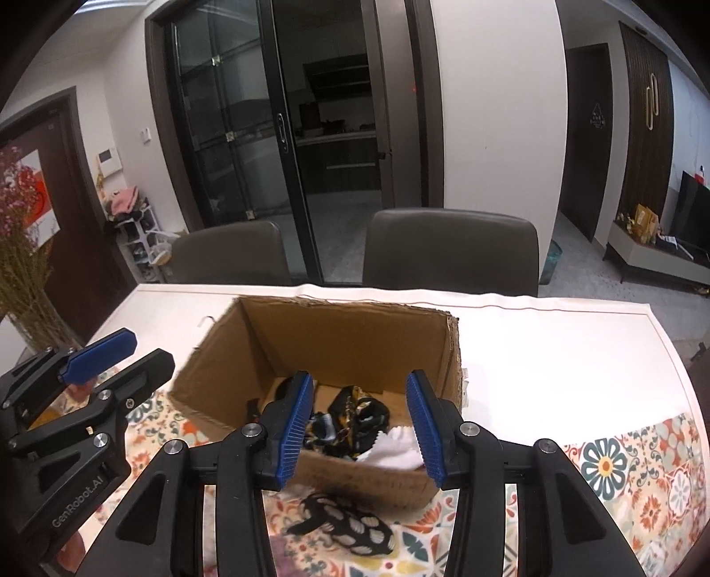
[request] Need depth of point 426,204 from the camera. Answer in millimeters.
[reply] 1236 millimetres
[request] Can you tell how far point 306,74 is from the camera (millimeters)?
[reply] 2317 millimetres
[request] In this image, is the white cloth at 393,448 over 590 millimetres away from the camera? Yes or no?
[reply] No
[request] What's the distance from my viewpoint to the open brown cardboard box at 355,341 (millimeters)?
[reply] 281 millimetres
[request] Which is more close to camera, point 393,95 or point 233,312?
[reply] Point 233,312
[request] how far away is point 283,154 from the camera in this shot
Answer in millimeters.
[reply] 1198 millimetres
